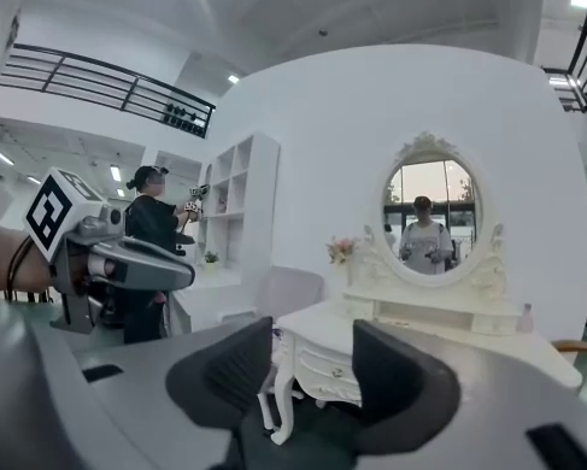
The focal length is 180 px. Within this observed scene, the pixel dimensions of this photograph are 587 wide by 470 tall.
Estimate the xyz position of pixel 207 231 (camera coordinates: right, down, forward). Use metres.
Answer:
(-0.795, -0.025, 1.625)

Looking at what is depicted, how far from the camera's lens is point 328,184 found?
3.558 ft

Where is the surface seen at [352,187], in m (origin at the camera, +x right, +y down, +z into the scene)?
(0.333, -0.271, 0.974)

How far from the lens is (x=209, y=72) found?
2.944 m

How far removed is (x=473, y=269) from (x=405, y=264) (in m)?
0.296

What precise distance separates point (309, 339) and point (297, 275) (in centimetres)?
61.0

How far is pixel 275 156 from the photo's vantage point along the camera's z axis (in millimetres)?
1400

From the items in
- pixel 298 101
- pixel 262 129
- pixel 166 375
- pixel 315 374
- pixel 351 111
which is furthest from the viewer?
pixel 262 129

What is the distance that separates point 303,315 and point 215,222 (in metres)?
1.295

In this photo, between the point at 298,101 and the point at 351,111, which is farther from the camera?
the point at 298,101

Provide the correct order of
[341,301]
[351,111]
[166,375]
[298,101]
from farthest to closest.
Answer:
[298,101] → [351,111] → [341,301] → [166,375]

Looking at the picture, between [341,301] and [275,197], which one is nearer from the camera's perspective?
[341,301]

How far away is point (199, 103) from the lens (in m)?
2.866

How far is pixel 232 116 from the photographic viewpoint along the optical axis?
2.192 meters

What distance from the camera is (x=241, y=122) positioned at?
1959 millimetres

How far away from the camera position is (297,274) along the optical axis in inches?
45.68

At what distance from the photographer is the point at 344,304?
0.730m

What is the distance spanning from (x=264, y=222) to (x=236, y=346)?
1294 millimetres

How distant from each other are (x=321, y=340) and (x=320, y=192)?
0.854 m

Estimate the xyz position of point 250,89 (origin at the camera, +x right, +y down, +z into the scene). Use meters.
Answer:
(-0.611, -1.909, 2.001)

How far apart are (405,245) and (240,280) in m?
1.026

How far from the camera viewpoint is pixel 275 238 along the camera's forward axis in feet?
4.469
